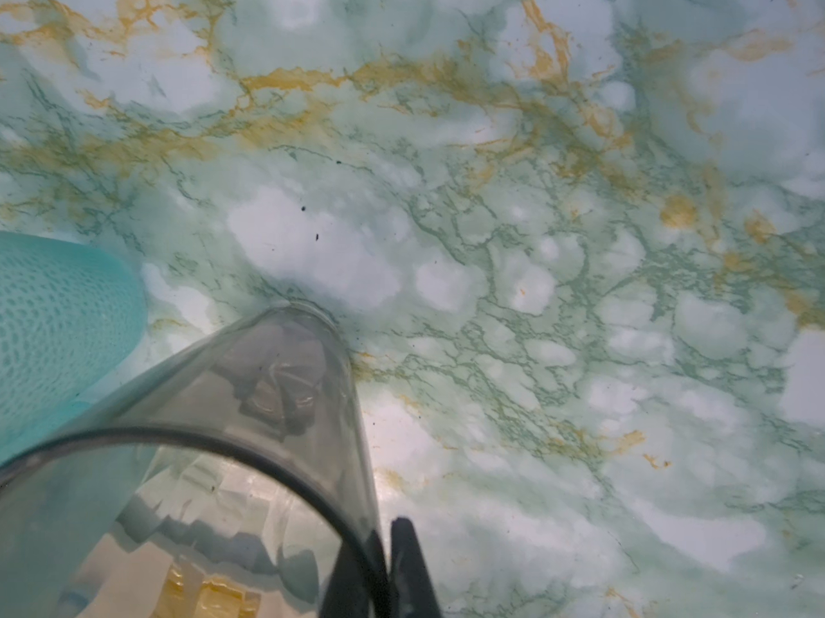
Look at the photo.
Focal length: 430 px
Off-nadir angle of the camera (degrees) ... 12
